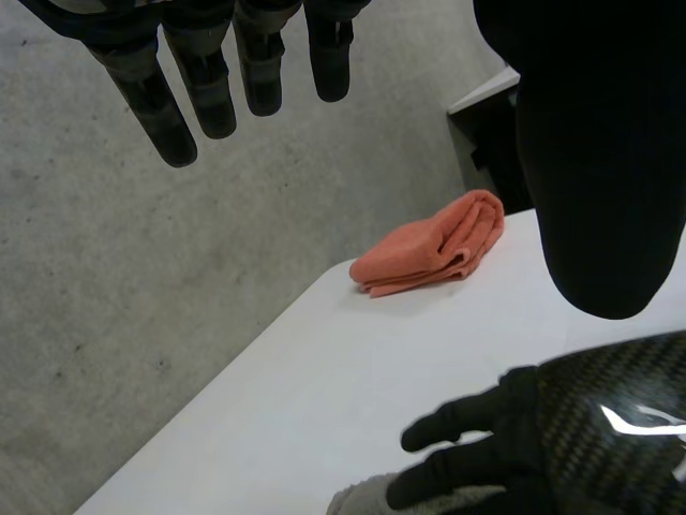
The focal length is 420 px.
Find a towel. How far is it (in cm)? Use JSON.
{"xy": [442, 247], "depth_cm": 57.9}
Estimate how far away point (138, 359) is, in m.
0.619
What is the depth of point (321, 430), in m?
0.423
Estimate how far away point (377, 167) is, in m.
1.206
